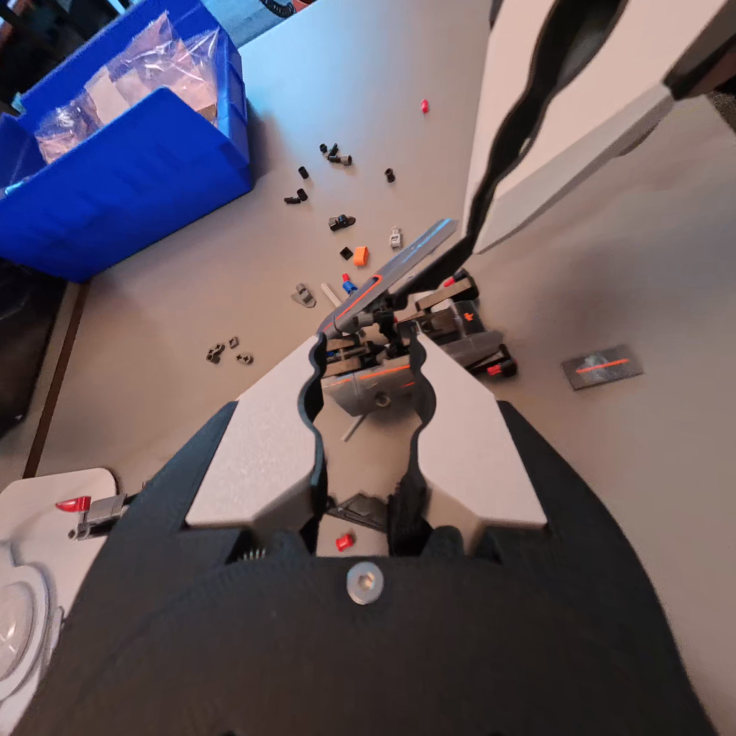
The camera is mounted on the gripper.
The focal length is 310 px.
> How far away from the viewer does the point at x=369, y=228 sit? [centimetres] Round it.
25 cm.
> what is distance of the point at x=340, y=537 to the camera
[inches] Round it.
7 in.
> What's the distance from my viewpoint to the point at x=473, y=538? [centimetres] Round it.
6 cm.
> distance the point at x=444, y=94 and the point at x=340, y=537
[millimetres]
360 mm.
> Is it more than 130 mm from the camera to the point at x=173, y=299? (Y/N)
Y.
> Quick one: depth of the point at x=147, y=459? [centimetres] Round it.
25 cm.
